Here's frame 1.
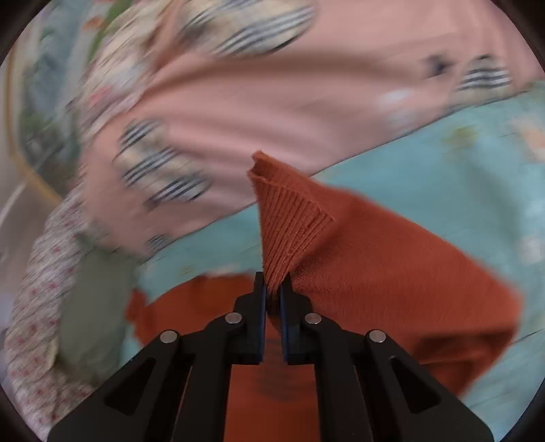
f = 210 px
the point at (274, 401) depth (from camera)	19.1 cm
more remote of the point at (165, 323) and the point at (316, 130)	the point at (165, 323)
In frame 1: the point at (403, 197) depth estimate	21.6 cm
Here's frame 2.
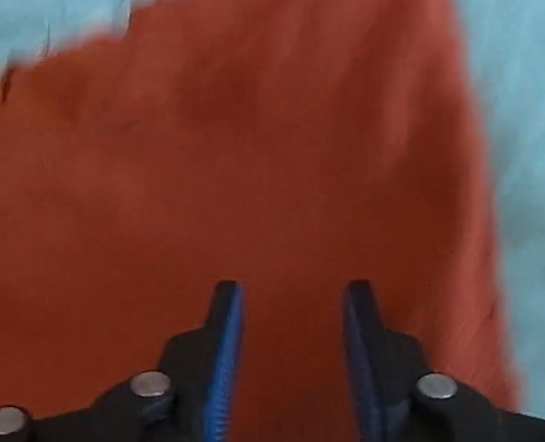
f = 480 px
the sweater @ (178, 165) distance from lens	20.5 cm
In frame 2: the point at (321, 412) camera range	13.6 cm
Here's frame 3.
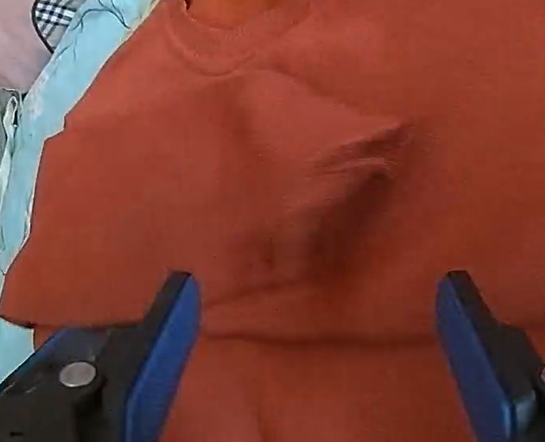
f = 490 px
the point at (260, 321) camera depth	19.7 cm
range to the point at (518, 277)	12.6 cm
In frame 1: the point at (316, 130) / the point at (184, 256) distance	40.1 cm
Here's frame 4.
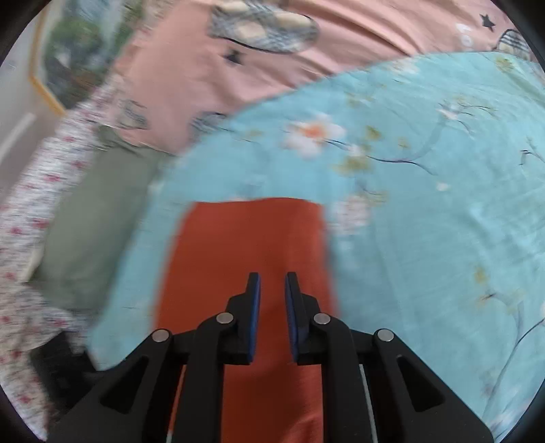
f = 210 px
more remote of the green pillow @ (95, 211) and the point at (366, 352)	the green pillow @ (95, 211)
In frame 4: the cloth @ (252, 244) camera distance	20.1 cm
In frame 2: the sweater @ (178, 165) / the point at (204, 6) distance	8.0 cm
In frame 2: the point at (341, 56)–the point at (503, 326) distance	10.4 cm
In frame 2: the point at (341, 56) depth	16.1 cm
